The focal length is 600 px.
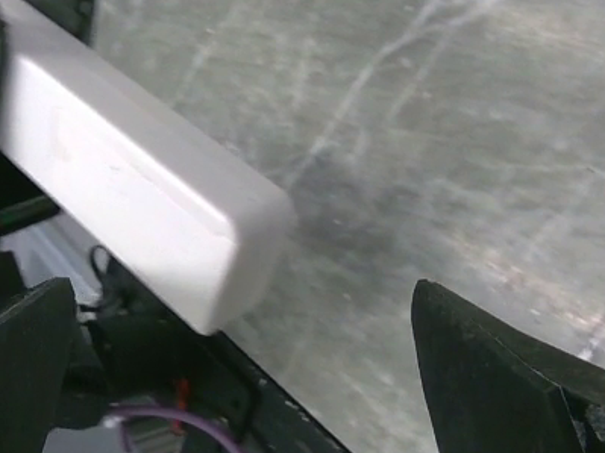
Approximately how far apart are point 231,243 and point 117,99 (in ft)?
0.160

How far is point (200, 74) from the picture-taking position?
44.2cm

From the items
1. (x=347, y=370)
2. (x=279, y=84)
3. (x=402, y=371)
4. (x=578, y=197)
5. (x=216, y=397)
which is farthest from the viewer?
(x=216, y=397)

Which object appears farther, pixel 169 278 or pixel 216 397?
pixel 216 397

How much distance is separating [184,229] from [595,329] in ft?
0.696

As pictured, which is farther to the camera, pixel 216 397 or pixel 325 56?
pixel 216 397

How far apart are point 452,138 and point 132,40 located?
316mm

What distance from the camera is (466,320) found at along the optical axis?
0.370ft

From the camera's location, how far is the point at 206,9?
1.435 ft

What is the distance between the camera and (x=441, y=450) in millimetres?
127

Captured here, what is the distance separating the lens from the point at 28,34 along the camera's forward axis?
0.487 ft

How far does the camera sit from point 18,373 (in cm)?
11.2

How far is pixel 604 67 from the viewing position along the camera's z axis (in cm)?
26.3

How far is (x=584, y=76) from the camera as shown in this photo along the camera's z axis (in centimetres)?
26.8

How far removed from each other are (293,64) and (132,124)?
0.867 feet

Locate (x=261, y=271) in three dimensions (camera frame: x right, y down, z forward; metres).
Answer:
(-0.009, 0.010, 0.131)

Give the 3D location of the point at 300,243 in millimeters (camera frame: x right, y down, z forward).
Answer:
(-1, 10, 378)

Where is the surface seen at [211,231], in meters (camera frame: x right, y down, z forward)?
(-0.019, 0.001, 0.120)

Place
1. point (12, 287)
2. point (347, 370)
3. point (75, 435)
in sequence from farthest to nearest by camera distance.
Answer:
point (75, 435) → point (347, 370) → point (12, 287)

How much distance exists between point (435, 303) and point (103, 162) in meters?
0.081

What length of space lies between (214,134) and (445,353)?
0.335 m

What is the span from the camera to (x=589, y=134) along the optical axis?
0.878ft

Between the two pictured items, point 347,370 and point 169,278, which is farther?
point 347,370
